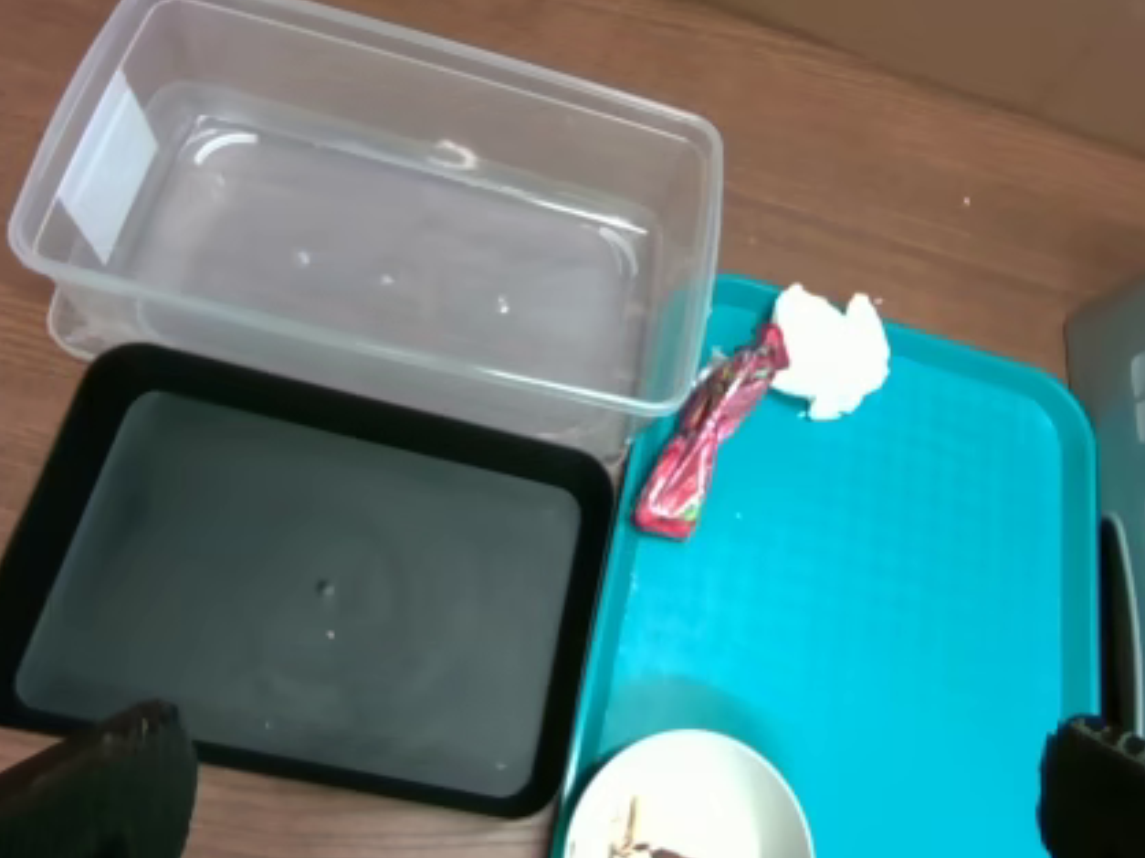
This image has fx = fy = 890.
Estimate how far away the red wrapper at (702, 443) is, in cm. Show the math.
True size ≈ 14.1 cm
Edges: (651, 534), (770, 324)
Size in pixels = sqrt((770 - 651)^2 + (534 - 324)^2) = 241 px
Distance from the camera = focal length * true size / size in pixels = 890 * 14.1 / 241 = 52.1 cm
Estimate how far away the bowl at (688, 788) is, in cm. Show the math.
True size ≈ 11.4 cm
Edges: (571, 827), (806, 827)
Size in pixels = 806 - 571 = 235 px
Distance from the camera = focal length * true size / size in pixels = 890 * 11.4 / 235 = 43.2 cm
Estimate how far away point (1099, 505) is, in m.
0.57
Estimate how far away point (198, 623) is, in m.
0.44
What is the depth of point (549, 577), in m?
0.48
